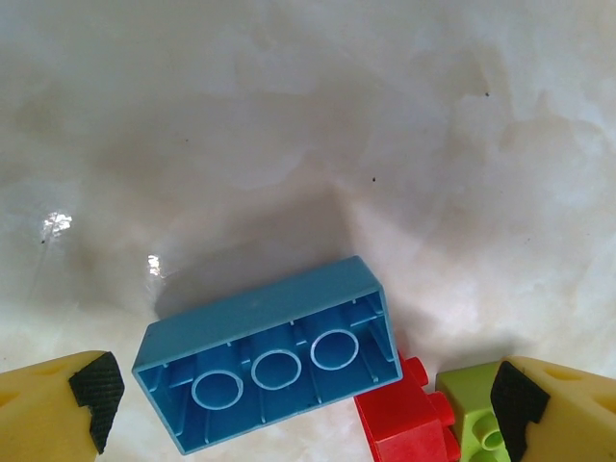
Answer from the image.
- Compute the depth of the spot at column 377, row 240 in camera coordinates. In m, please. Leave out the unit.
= 0.115
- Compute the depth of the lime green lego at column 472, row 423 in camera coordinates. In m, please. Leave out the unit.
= 0.124
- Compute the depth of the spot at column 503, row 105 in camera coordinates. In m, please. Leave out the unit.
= 0.106
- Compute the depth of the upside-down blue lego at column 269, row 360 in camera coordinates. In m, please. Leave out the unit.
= 0.104
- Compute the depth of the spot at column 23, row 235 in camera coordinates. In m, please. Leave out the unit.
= 0.097
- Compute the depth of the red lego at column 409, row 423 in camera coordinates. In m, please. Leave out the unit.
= 0.104
